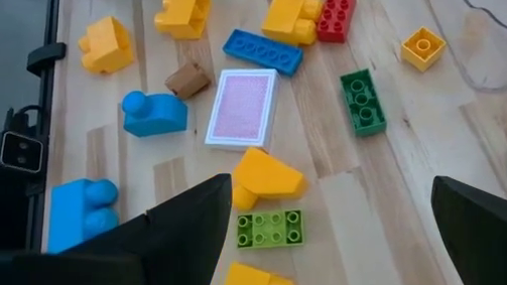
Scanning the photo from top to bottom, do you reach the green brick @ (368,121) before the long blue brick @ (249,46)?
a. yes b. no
b.
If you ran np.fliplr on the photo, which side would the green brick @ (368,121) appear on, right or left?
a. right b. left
b.
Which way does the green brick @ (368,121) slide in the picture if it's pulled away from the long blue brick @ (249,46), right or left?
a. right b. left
a.
